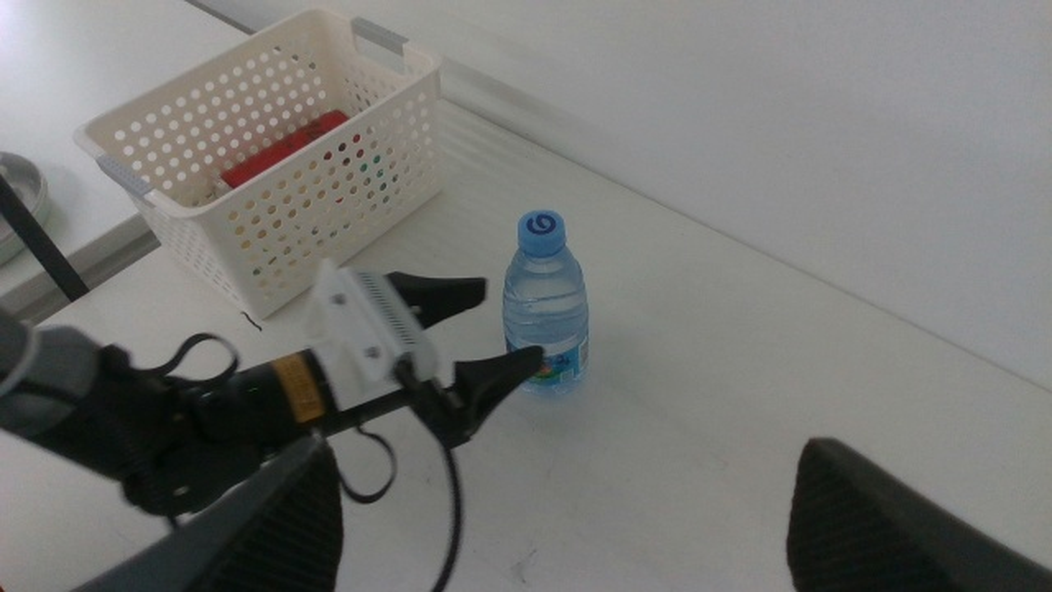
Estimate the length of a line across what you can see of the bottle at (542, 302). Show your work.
Actual span ~ 5.7 cm
Edge pixels: (503, 302), (585, 302)
Span in pixels = 585 - 503 = 82 px
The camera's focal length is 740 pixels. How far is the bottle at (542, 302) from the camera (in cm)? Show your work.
Distance from the camera = focal length * actual span / span in pixels = 740 * 5.7 / 82 = 51.4 cm
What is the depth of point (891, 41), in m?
0.500
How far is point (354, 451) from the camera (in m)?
0.565
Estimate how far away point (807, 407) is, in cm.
59.2
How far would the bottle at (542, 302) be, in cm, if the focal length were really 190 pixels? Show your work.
Distance from the camera = focal length * actual span / span in pixels = 190 * 5.7 / 82 = 13.2 cm
